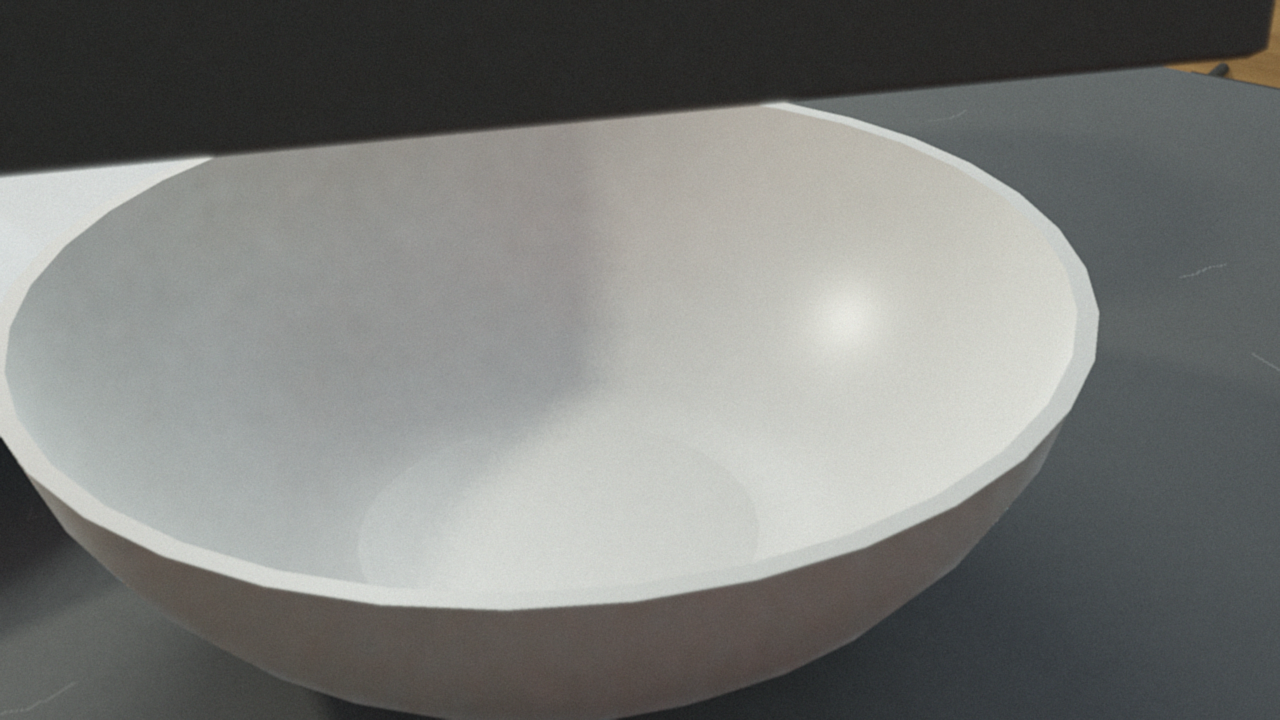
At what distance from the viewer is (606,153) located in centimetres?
32.8

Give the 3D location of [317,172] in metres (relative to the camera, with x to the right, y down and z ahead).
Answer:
(-0.059, -0.034, 0.315)

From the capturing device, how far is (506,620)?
190 mm

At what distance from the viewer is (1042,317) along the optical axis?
0.262 m

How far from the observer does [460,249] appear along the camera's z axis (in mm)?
325

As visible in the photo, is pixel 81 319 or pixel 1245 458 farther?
pixel 1245 458

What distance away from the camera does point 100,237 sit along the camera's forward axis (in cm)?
28.0

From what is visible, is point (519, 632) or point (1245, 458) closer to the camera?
point (519, 632)

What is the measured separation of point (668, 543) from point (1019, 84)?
234 mm

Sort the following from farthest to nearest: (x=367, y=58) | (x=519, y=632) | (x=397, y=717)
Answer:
(x=397, y=717) > (x=519, y=632) > (x=367, y=58)

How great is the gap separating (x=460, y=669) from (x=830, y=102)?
0.285 metres

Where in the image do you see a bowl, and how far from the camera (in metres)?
(546, 400), 0.315 metres

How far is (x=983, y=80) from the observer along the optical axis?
0.412 ft

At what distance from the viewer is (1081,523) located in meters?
0.286

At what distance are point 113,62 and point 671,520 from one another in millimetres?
181

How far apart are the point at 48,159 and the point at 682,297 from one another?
21.4cm

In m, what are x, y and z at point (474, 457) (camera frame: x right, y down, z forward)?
(-0.029, 0.017, 0.300)

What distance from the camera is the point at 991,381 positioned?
0.887 feet
